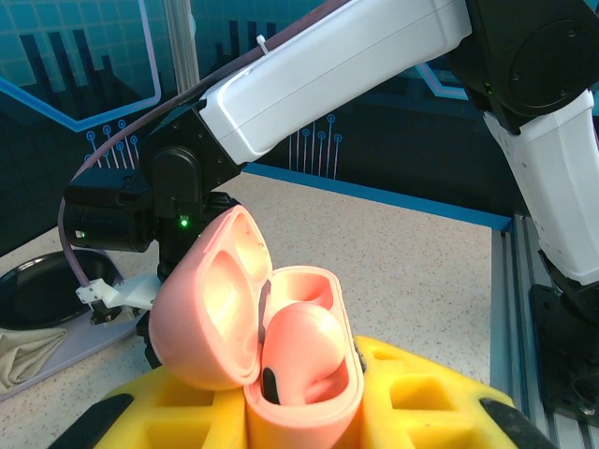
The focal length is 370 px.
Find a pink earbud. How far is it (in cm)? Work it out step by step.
Location: (304, 341)
Edges: (262, 354), (344, 354)
Span in the image = 344 - 262 = 82 px
True span ≈ 1.5 cm
Depth = focal length * true span / span in the image = 370 * 1.5 / 82 = 6.8 cm
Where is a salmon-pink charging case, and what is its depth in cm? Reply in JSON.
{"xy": [309, 412], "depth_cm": 5.8}
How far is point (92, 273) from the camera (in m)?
0.512
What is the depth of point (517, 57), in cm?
22.1
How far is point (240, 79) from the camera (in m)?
0.247
